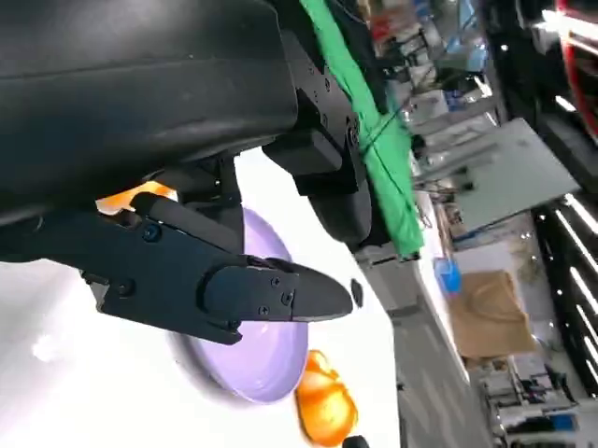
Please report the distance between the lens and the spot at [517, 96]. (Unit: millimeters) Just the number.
4650
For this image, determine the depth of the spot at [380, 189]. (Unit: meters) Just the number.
0.909
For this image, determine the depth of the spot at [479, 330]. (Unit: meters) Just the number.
1.278
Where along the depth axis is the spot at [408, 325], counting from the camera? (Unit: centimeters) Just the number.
131.8
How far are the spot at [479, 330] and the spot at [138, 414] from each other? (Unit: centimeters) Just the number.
128.6
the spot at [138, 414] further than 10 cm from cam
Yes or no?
yes
